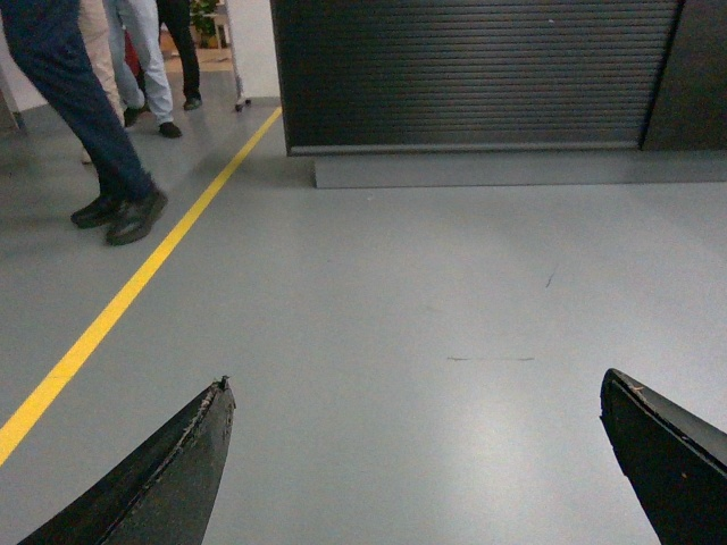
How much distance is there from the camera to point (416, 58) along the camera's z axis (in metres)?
1.558

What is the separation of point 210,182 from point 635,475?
2.090 meters

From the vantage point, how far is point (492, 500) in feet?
2.339

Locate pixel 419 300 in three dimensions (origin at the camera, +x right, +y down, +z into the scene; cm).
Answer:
(11.3, 5.0, 118.0)

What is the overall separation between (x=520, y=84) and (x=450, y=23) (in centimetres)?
32.7

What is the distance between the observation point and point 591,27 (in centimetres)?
151.9

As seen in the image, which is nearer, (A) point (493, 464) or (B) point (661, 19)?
(A) point (493, 464)

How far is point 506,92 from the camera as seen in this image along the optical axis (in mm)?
1619

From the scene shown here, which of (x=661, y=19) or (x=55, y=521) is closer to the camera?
(x=55, y=521)

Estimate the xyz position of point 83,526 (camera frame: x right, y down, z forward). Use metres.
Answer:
(-0.041, 0.034, 0.063)

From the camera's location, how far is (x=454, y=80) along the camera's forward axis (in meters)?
1.596

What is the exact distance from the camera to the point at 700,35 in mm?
1532

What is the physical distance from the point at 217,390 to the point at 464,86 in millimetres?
1707

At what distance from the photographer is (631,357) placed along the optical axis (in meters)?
0.991

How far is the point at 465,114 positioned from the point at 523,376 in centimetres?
107.5

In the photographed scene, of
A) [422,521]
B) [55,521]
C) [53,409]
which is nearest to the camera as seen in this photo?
[55,521]

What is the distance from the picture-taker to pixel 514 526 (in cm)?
67.7

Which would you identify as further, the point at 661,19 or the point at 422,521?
the point at 661,19

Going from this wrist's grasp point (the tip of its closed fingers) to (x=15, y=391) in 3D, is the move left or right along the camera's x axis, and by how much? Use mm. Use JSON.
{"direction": "left", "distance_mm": 749}

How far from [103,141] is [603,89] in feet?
5.683

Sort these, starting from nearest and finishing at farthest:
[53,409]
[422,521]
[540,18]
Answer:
[422,521]
[53,409]
[540,18]

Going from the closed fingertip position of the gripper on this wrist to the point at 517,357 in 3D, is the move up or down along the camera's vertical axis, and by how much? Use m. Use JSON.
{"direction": "down", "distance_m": 0.144}

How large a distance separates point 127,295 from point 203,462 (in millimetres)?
1285

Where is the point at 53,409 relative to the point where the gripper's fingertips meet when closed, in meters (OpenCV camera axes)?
(-0.642, 0.231, 0.784)

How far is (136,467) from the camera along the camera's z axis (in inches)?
2.88

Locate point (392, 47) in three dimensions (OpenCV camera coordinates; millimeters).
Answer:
(56, -795, 1538)

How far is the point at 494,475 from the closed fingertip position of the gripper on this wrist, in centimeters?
74.0
